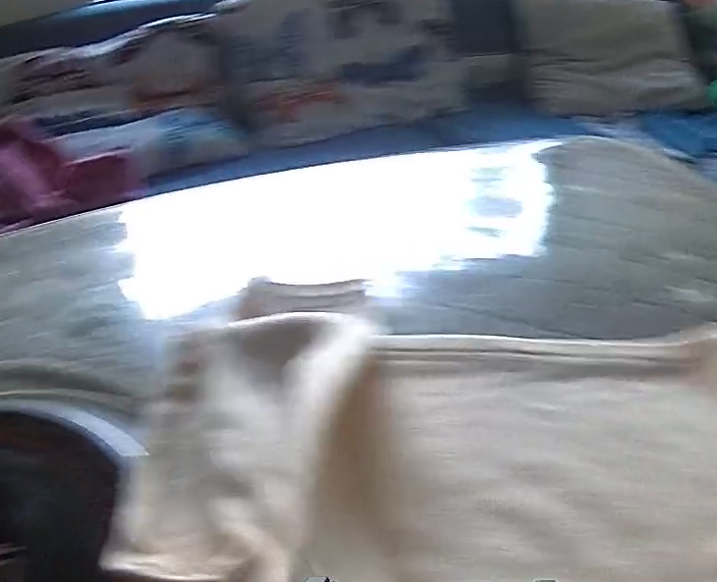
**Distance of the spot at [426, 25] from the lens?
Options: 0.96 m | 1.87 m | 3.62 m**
1.87 m

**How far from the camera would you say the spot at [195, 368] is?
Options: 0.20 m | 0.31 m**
0.31 m

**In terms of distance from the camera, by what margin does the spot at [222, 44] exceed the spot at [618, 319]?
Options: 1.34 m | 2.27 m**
1.34 m

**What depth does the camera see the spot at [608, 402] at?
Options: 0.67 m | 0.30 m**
0.30 m

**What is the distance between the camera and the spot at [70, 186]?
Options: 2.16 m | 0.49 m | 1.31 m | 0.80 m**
1.31 m

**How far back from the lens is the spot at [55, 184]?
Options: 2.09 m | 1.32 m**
1.32 m

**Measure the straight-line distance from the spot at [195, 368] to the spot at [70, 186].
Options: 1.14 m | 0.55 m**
1.14 m

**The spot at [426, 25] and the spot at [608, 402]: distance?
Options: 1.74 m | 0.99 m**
1.74 m

